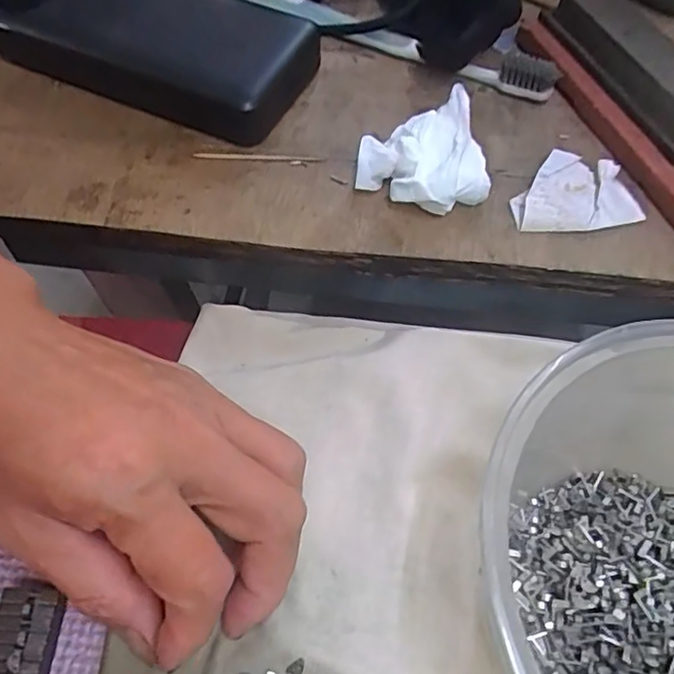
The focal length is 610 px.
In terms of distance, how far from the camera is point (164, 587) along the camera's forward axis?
0.162 metres

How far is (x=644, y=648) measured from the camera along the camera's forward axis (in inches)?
7.73

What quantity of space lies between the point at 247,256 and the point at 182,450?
112mm

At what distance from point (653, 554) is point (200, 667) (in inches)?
6.08

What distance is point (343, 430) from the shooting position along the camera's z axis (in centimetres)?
23.1

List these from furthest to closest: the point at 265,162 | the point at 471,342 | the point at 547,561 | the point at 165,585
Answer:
the point at 265,162
the point at 471,342
the point at 547,561
the point at 165,585

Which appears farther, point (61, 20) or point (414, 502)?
point (61, 20)

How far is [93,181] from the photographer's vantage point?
0.269 meters

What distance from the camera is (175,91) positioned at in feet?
0.907

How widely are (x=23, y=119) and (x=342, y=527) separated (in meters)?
0.239

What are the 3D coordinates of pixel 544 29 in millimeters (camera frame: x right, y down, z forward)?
(107, -159, 314)

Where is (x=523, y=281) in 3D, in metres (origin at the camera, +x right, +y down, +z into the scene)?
(0.078, -0.023, 0.253)

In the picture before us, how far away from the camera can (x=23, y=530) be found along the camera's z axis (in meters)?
0.172

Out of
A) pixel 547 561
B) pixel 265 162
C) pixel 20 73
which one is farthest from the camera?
pixel 20 73

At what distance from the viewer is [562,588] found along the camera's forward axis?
0.208 meters

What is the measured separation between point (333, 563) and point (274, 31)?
0.237m

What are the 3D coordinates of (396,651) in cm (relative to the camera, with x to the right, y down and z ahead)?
(1.9, 10.1, 19.4)

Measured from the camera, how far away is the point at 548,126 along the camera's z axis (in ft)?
0.967

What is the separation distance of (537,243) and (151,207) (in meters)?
0.165

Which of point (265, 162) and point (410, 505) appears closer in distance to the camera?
point (410, 505)

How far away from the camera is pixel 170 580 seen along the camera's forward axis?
16.2 cm

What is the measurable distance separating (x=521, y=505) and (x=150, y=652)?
0.448ft
